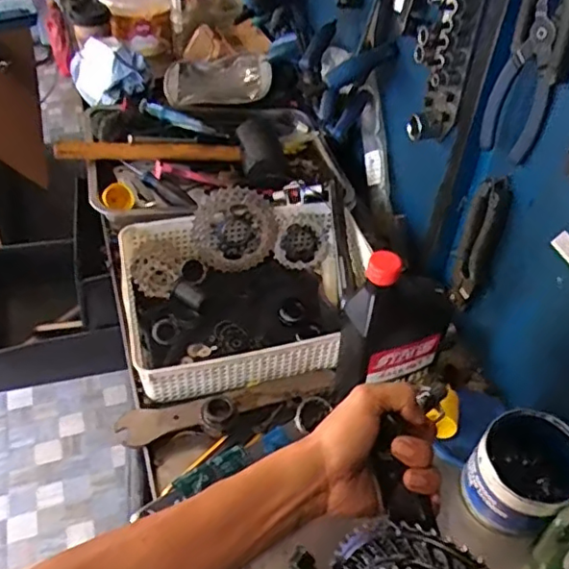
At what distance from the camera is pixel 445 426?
2.269 feet

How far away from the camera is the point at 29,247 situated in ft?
4.294

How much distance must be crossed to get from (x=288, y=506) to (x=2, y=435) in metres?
1.471

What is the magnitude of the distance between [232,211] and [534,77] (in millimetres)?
424

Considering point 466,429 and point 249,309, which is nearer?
point 466,429

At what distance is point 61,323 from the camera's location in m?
1.244

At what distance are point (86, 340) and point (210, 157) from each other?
47.3cm

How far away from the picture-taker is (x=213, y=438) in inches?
27.12

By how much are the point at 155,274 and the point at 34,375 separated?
504mm

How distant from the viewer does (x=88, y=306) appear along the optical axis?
3.646 feet

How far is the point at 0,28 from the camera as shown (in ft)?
5.734

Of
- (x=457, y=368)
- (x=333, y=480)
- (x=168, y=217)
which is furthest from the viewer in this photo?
(x=168, y=217)

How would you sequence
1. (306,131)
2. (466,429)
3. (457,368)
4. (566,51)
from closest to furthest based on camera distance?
1. (566,51)
2. (466,429)
3. (457,368)
4. (306,131)

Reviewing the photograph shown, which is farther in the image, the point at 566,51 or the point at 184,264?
the point at 184,264

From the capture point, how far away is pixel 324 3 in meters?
0.954

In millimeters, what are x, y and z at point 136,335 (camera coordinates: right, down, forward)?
(-188, 65, 760)

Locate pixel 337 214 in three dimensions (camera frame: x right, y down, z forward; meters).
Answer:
(0.075, -0.098, 0.852)

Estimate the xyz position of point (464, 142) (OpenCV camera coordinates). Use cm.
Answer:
(20.6, -16.2, 69.2)

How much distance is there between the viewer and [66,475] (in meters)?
1.543

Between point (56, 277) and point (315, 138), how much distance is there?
2.276 ft

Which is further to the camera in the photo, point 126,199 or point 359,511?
point 126,199

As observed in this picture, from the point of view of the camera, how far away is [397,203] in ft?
2.940

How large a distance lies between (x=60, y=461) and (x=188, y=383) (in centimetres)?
104.7
